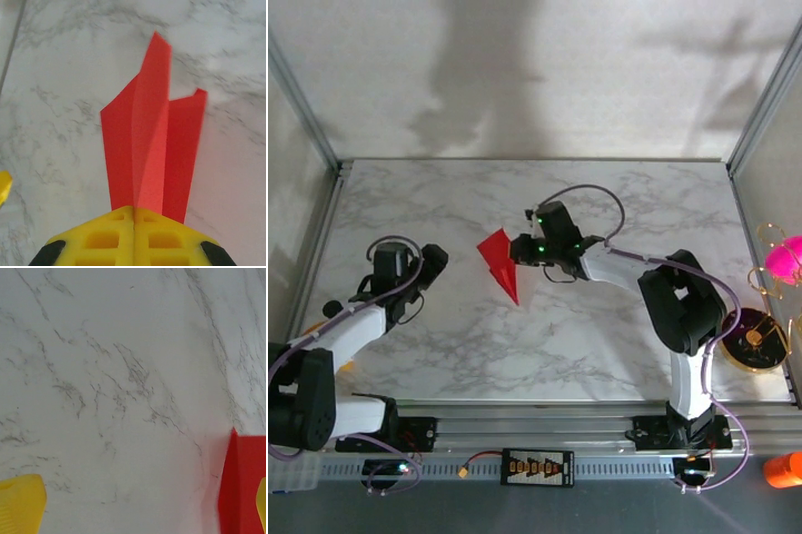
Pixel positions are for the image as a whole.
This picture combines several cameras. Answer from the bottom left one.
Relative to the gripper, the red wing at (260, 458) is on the right.
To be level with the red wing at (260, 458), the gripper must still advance 4 in.
